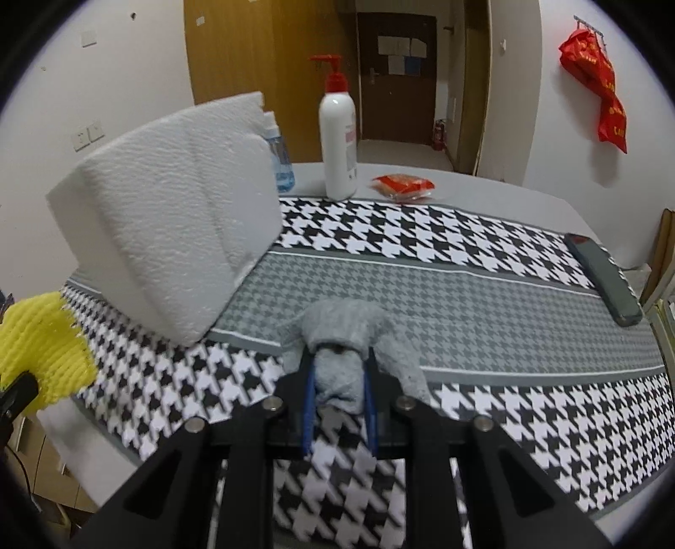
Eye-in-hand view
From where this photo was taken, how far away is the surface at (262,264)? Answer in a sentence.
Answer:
Seen from the camera, the surface at (262,264) lies at a depth of 24 cm.
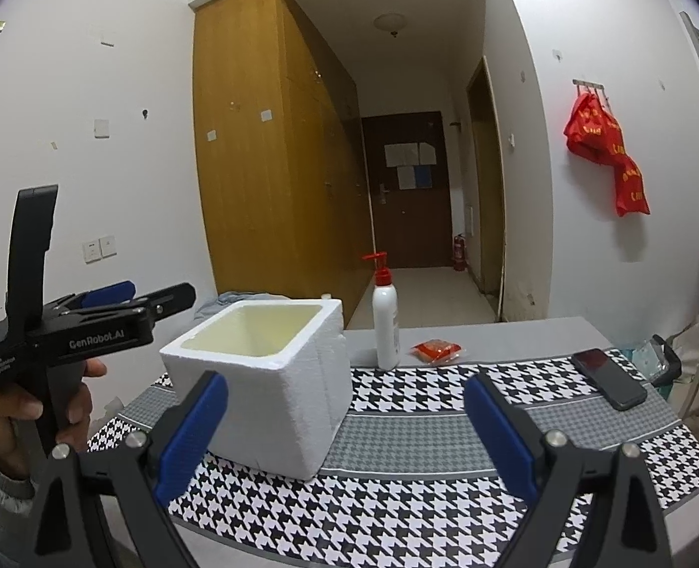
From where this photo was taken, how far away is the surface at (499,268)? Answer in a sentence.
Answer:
Seen from the camera, the surface at (499,268) lies at a depth of 252 cm.
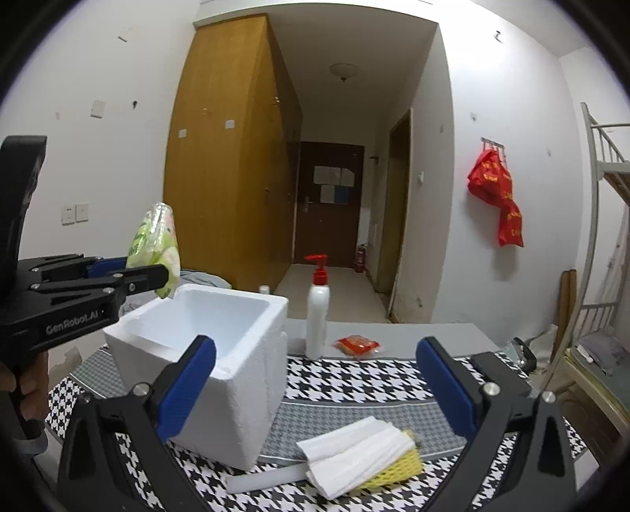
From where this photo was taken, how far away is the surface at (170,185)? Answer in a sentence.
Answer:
Seen from the camera, the surface at (170,185) lies at a depth of 128 cm.
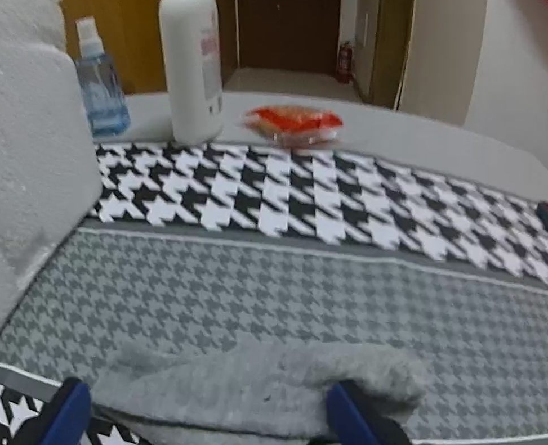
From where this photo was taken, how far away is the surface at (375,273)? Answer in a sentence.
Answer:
Seen from the camera, the surface at (375,273) lies at a depth of 18 cm.
